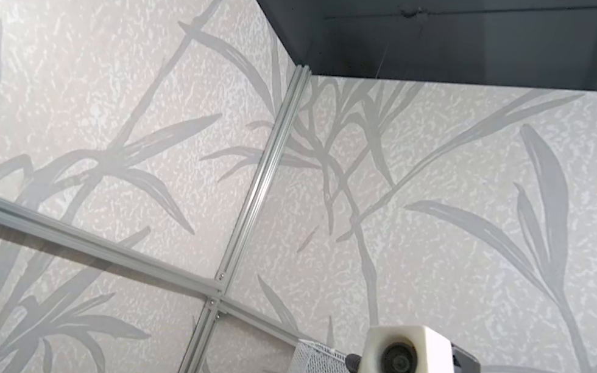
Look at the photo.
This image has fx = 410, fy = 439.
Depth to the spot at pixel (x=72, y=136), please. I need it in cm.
56.9 cm
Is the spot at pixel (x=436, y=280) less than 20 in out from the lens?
no
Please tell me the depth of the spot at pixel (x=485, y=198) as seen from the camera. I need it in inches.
33.6 in
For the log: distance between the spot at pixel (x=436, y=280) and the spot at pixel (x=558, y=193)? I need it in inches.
9.2 in
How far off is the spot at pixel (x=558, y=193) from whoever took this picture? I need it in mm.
819 mm
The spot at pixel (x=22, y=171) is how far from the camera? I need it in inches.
20.0 in
